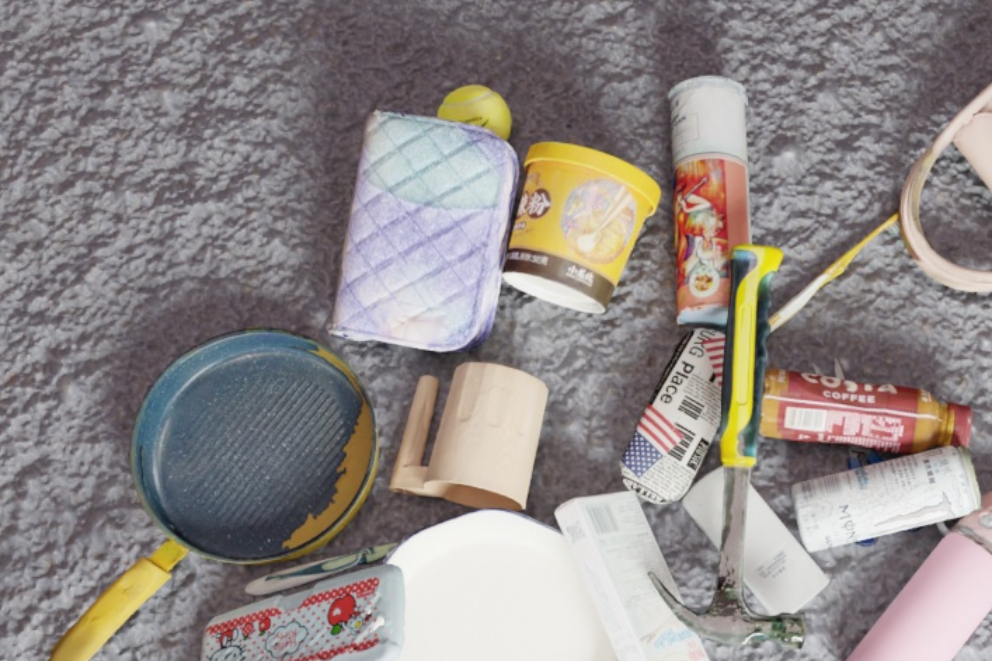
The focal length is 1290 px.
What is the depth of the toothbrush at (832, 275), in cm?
114.5
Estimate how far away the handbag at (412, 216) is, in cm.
108.2
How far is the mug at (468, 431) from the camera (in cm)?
106.3
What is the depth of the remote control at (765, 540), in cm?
107.4
